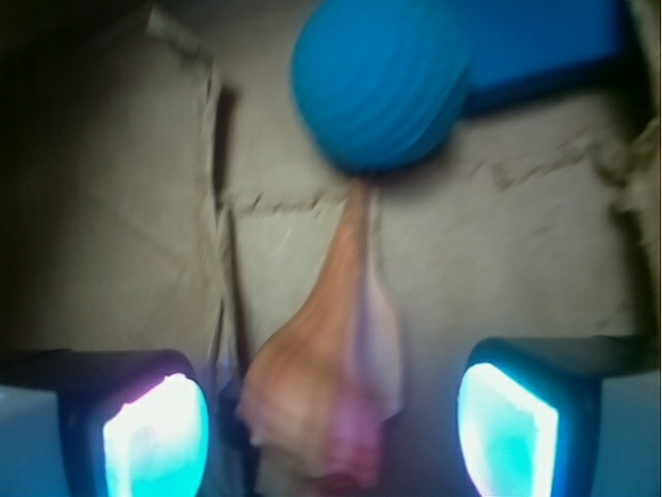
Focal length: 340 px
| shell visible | Yes. |
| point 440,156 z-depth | 9.2 centimeters. |
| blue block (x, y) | 548,47 |
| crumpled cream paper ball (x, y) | No crumpled cream paper ball visible. |
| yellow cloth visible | No. |
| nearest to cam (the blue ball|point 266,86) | The blue ball. |
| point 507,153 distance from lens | 9.0 centimeters. |
